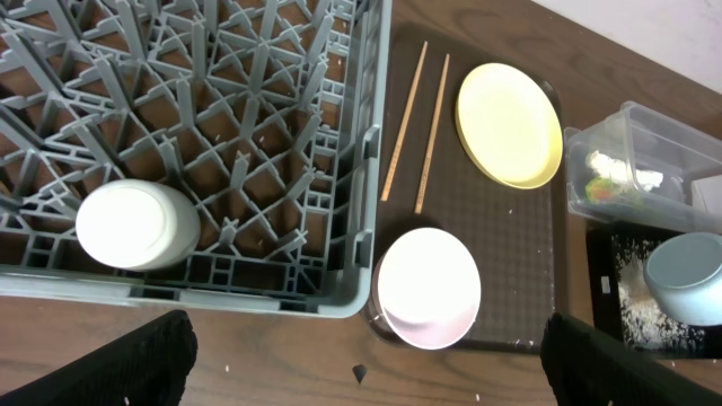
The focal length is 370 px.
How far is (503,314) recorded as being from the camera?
453 millimetres

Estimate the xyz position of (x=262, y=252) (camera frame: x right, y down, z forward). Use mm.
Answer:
(-97, 47, 351)

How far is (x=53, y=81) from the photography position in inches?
11.77

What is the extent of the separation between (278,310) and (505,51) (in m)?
0.52

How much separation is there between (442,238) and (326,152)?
0.506 ft

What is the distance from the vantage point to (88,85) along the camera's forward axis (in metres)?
0.33

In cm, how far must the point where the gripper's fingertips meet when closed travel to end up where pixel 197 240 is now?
25.7

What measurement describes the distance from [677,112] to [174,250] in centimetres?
91.3

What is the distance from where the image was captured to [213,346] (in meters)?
0.33

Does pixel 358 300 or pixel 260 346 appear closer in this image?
pixel 358 300

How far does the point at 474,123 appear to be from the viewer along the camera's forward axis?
495mm

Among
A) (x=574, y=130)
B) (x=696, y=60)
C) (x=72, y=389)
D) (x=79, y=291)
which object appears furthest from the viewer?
(x=696, y=60)

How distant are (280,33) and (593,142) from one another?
45.7 cm

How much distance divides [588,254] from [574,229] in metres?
0.04

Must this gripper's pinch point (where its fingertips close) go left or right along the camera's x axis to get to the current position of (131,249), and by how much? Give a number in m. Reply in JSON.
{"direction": "left", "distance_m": 0.146}

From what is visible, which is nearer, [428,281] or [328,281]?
[328,281]

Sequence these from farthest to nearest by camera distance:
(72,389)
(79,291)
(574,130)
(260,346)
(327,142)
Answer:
(574,130) → (327,142) → (260,346) → (79,291) → (72,389)

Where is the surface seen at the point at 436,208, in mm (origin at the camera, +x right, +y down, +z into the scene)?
(88, 6, 448)

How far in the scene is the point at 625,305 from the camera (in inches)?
19.56

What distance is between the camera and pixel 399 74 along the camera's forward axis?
0.47 meters

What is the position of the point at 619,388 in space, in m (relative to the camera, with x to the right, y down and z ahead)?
(0.047, 0.034, 0.067)

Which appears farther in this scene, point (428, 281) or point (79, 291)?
point (428, 281)

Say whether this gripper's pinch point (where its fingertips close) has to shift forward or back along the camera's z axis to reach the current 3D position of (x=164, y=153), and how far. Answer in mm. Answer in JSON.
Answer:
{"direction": "forward", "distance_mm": 181}

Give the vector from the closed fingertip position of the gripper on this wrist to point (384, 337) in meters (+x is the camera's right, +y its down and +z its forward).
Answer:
(0.023, 0.109, 0.293)

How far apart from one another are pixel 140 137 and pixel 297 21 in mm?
215

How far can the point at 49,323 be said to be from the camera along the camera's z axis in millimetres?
286

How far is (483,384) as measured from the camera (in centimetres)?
42.3
